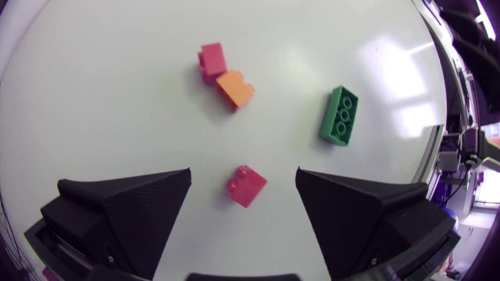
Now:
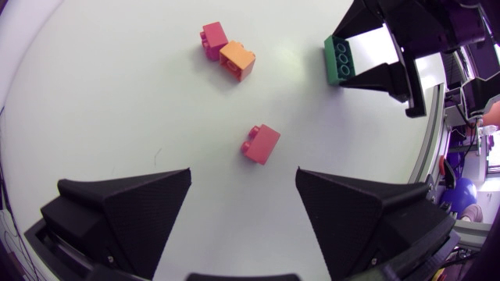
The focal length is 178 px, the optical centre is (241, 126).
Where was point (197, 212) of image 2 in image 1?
[176, 235]
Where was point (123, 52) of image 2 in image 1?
[116, 58]
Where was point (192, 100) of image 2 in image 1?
[181, 127]
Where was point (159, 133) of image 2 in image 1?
[145, 156]
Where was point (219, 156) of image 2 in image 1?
[202, 188]
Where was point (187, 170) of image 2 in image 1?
on the gripper
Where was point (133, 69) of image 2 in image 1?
[124, 81]
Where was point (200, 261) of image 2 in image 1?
[176, 275]
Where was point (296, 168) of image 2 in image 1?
[278, 207]
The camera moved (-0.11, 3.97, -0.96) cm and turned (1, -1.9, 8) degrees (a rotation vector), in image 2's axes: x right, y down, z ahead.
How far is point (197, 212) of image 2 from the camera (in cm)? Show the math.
Match in image 1: (176, 235)
Lens distortion: too large to triangulate
Estimated depth: about 16.8 cm
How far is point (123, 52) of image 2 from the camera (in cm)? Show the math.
Match in image 1: (116, 58)
Lens distortion: too large to triangulate
Estimated depth: about 18.2 cm
